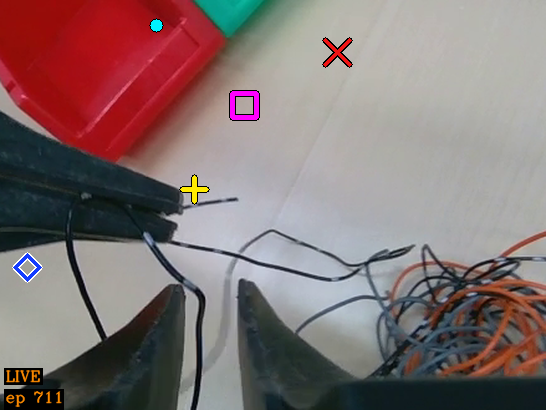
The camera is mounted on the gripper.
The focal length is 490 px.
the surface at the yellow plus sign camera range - 0.319 meters.
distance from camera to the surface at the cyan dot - 0.378 meters.
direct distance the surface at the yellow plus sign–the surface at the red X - 0.125 meters.
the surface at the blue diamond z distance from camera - 0.345 meters.
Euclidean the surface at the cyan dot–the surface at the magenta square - 0.113 meters.
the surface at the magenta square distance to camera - 0.328 meters.
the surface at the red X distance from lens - 0.317 meters.
